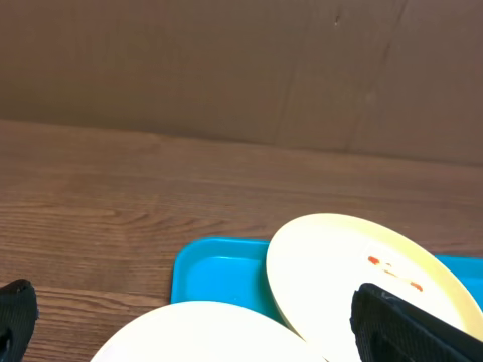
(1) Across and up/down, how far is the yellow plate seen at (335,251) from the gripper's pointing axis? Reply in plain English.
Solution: The sideways and vertical offset from the gripper's axis to the yellow plate seen at (335,251) is 15.0 cm to the right and 14.6 cm down.
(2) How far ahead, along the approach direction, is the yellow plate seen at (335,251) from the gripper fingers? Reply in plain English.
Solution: Along the gripper's pointing direction, the yellow plate seen at (335,251) lies ahead of the fingertips by 20.7 cm.
